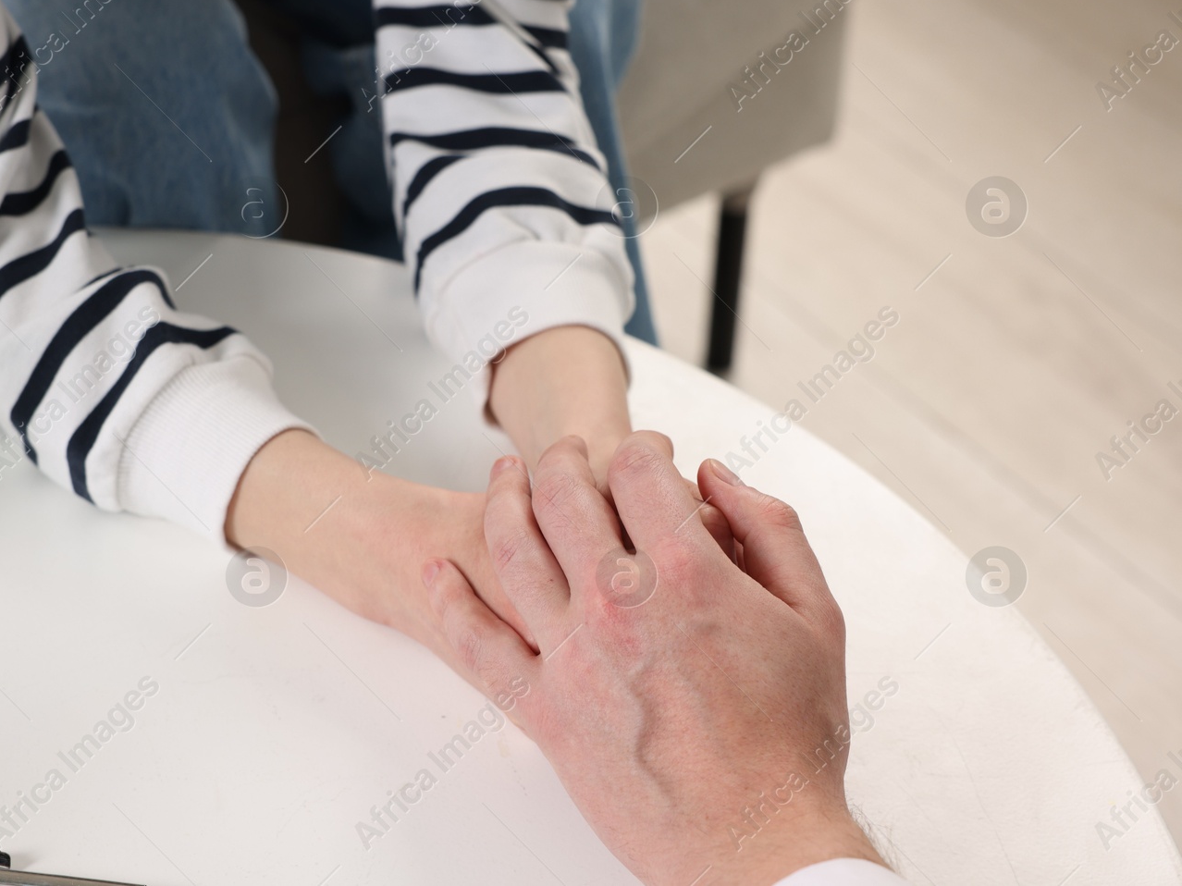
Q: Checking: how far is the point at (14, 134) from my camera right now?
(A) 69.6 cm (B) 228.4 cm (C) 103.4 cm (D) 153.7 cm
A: A
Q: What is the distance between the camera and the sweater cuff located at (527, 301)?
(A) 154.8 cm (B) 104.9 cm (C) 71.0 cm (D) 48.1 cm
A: C
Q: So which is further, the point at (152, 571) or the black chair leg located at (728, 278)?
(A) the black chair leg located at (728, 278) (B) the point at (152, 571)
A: A
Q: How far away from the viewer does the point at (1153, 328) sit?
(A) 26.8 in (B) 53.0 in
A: B
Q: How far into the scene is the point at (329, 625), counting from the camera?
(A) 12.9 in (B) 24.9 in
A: B
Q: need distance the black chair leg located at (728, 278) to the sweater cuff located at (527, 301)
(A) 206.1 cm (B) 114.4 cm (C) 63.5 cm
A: C
